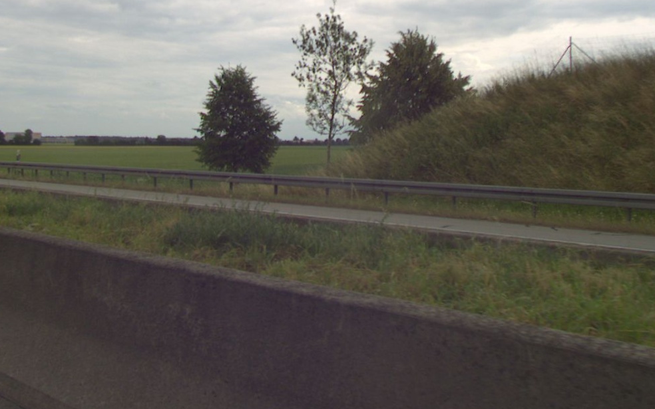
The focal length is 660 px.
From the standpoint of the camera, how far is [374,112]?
35.2 m

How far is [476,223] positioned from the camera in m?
15.3

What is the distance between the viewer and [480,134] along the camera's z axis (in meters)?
22.1

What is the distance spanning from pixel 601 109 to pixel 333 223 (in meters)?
11.3

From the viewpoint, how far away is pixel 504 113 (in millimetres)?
22935

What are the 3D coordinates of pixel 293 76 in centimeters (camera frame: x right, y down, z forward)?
(-142, -516, 2729)

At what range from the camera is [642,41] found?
23.1 m

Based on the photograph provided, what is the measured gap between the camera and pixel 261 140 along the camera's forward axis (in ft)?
120

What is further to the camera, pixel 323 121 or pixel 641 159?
pixel 323 121

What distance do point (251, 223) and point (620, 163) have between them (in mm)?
11199

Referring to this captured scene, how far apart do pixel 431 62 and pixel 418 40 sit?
144cm

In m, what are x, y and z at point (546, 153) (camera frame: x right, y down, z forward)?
(6.65, -1.54, 20.88)

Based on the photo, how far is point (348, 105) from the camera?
93.7 feet

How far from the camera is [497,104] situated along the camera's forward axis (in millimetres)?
23552

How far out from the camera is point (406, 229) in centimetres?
1340

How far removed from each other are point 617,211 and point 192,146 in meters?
23.7

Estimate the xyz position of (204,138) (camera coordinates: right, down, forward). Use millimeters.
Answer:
(-6840, -3512, 36102)

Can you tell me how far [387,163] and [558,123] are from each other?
5.65 m

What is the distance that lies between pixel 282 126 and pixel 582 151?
66.4ft

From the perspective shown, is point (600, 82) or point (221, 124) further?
point (221, 124)

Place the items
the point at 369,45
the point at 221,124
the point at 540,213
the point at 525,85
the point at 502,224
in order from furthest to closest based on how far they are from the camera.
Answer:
1. the point at 221,124
2. the point at 369,45
3. the point at 525,85
4. the point at 540,213
5. the point at 502,224

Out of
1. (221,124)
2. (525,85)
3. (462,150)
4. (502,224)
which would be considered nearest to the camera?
(502,224)

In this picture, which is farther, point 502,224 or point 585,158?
point 585,158
